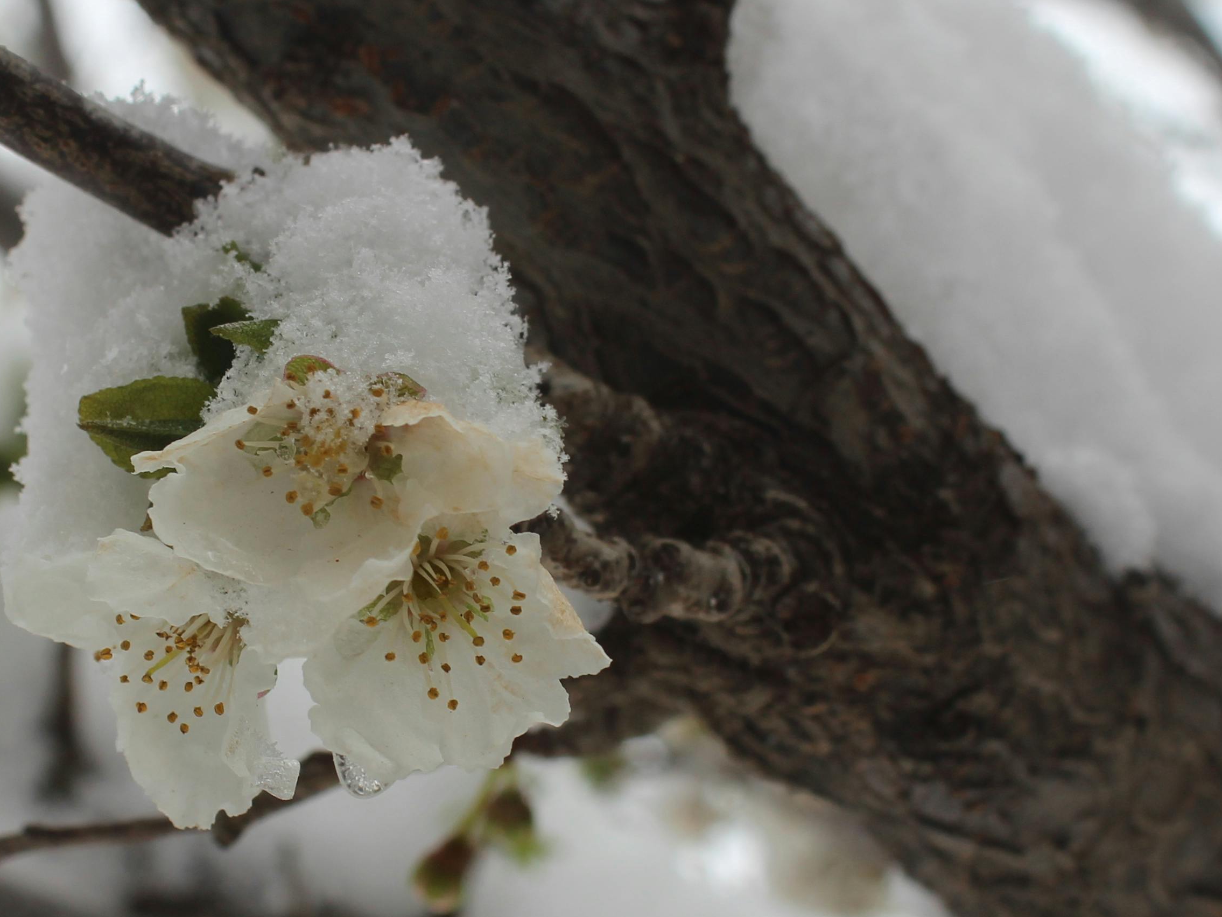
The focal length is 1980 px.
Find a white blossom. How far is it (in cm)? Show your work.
Position in the image: (333, 487)
Edge pixels: (149, 509), (550, 459)
Apparent span = √((550 − 149)² + (509 − 459)²) = 404 px
Physical span ≈ 2.8 cm
Distance from the camera = focal length × physical span ÷ apparent span = 1980 × 2.8 ÷ 404 = 13.7 cm
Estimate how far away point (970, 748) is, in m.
0.206
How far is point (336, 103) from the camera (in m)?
0.195
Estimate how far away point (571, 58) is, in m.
0.195
